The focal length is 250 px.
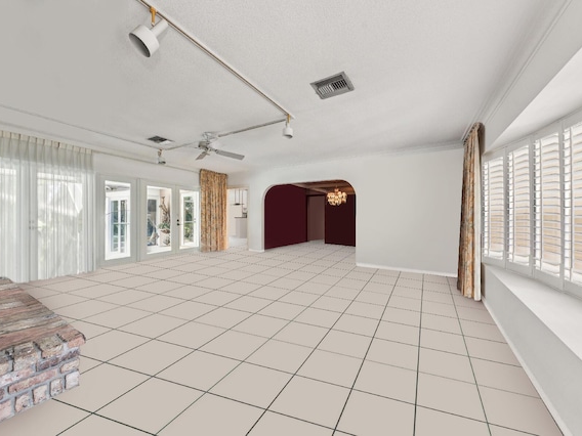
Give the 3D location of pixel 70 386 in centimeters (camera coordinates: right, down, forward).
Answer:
(-150, 114, 166)

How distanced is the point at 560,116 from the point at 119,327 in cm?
452

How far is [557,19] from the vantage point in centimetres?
170

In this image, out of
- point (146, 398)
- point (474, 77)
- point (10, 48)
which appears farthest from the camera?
point (474, 77)

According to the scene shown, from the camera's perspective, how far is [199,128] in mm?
3894

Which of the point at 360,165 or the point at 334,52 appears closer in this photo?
the point at 334,52

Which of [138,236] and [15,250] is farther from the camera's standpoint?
[138,236]

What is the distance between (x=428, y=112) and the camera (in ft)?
11.1

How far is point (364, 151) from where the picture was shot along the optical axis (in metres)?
5.45

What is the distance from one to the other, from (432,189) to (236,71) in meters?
4.37

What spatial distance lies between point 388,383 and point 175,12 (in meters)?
2.95

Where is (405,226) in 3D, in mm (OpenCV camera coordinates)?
(2355, 179, 5359)

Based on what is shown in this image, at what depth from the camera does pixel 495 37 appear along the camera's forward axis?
195 centimetres

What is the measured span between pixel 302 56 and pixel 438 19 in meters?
0.98

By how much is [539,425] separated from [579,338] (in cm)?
55

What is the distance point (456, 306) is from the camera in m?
3.40

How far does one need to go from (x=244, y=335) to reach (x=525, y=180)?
3.21 meters

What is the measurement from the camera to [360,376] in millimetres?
1911

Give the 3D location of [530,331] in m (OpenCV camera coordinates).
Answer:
(1.82, 0.87, 2.01)

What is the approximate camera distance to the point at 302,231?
10346mm

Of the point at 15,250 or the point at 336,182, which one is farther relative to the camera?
the point at 336,182

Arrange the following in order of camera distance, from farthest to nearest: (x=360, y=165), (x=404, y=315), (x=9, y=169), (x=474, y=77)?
(x=360, y=165)
(x=9, y=169)
(x=404, y=315)
(x=474, y=77)

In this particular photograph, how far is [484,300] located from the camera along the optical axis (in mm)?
3488
